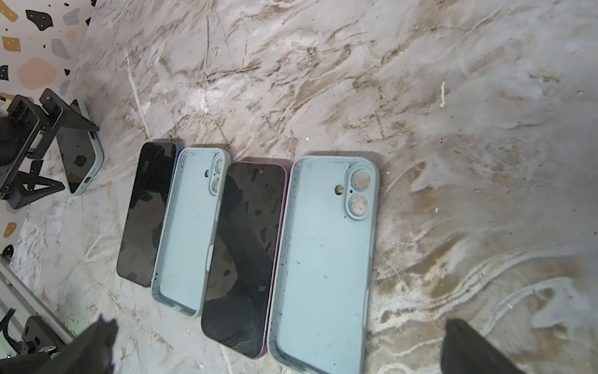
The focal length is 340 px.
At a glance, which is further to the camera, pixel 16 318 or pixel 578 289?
pixel 16 318

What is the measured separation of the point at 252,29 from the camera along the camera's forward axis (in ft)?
1.160

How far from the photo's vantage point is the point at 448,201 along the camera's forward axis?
234 millimetres

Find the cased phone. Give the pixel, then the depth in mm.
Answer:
(80, 154), 473 mm

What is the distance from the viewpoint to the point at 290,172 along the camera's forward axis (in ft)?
0.963

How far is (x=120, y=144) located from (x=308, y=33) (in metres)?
0.296

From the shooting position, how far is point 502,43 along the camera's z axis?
0.230 m

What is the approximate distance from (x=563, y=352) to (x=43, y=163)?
691 millimetres

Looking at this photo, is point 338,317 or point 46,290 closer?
point 338,317

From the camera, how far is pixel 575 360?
0.195m

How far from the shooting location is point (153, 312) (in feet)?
1.175

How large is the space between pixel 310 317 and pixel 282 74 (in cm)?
20.1

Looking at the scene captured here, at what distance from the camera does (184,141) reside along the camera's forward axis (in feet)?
1.241

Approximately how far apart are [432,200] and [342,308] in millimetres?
95

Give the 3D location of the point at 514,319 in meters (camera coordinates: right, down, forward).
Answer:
(0.120, 0.068, 0.210)

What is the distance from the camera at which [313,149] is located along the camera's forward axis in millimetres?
293

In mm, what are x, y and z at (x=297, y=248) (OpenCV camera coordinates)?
(-2, 44, 284)

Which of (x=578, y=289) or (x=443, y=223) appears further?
(x=443, y=223)
